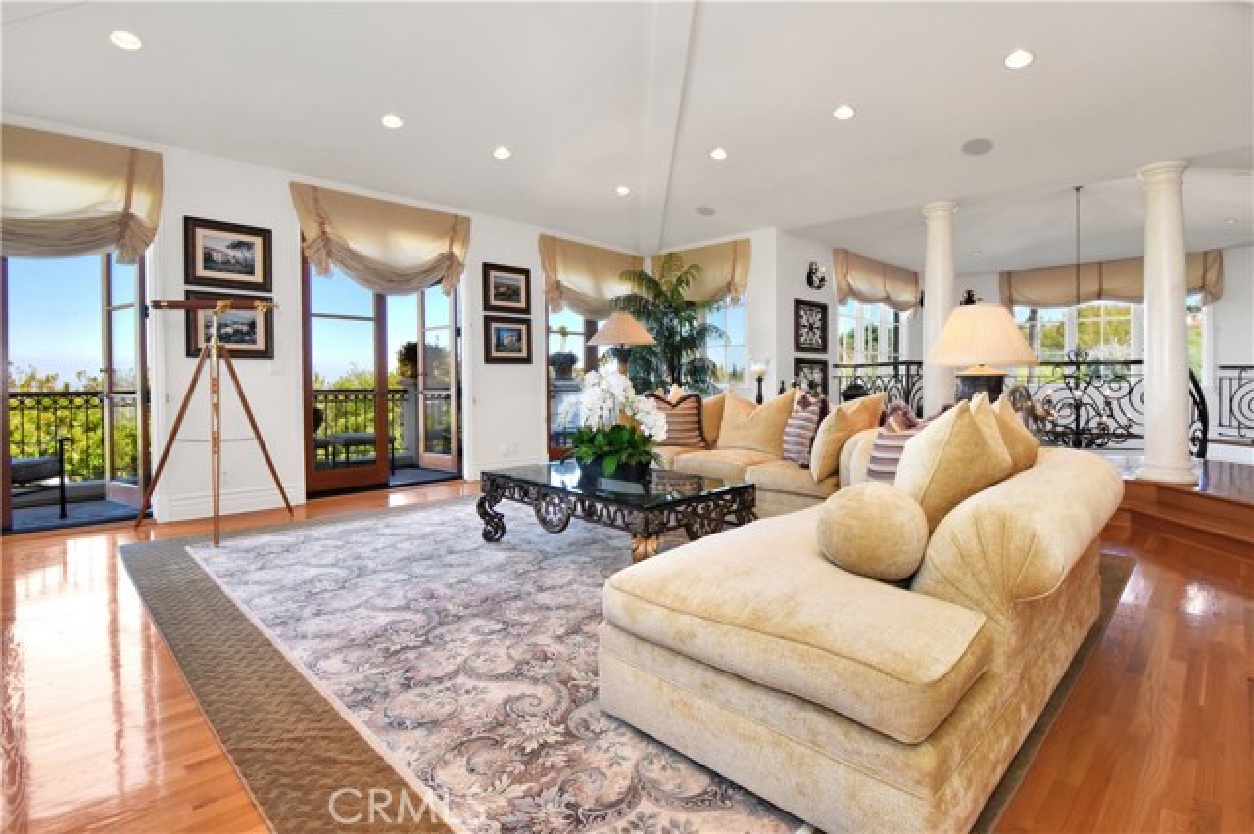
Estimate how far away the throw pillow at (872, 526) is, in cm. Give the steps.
Opposite edges: (816, 532), (929, 532)
Actual span ≈ 28.1 cm
Span in the image = 929 − 816 = 113 px
Focal length ≈ 630 px
Depth = focal length × actual span ÷ span in the image = 630 × 28.1 ÷ 113 = 156.7 cm
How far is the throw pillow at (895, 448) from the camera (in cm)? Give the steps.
Opposite edges: (923, 422), (888, 481)
Actual span ≈ 30.5 cm
Span in the image = √((923 − 888)² + (481 − 422)²) = 69 px
Depth = focal length × actual span ÷ span in the image = 630 × 30.5 ÷ 69 = 278.5 cm
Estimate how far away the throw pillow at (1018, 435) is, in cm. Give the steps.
Opposite edges: (1002, 396), (1028, 469)
Actual span ≈ 25.3 cm
Span in the image = √((1028 − 1002)² + (469 − 396)²) = 77 px
Depth = focal length × actual span ÷ span in the image = 630 × 25.3 ÷ 77 = 207.0 cm
